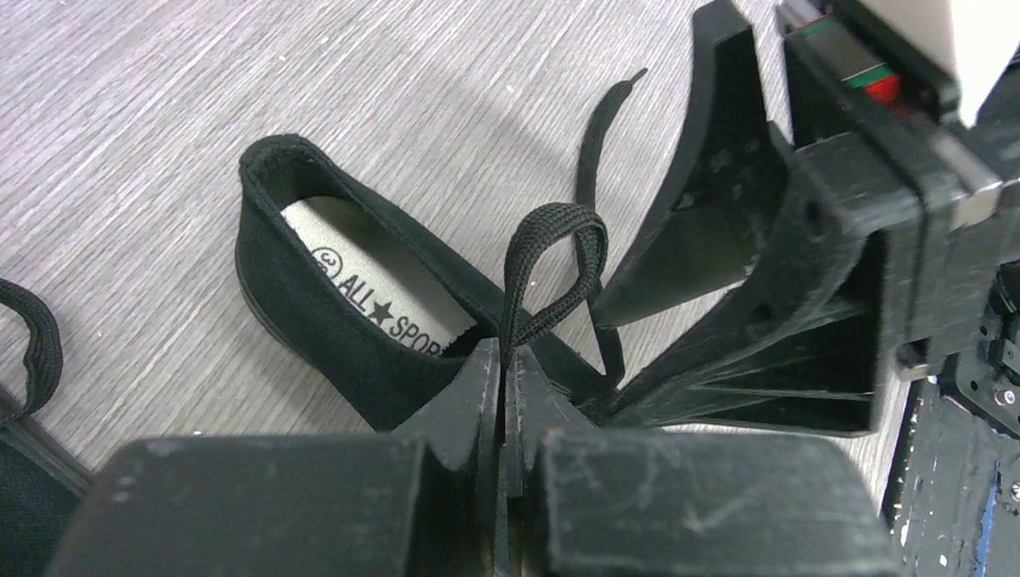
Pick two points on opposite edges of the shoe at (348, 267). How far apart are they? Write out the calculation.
Actual size ≈ 6.0 cm
Edge pixels: (280, 342), (401, 211)
Size in pixels = sqrt((401 - 280)^2 + (342 - 211)^2) = 178 px
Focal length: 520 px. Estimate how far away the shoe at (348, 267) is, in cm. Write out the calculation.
Distance = focal length * actual size / size in pixels = 520 * 6.0 / 178 = 17.5 cm
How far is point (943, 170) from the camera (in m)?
0.088
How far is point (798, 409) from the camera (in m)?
0.161
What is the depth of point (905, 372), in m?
0.146
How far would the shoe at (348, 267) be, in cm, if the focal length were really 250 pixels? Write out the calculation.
Distance = focal length * actual size / size in pixels = 250 * 6.0 / 178 = 8.4 cm
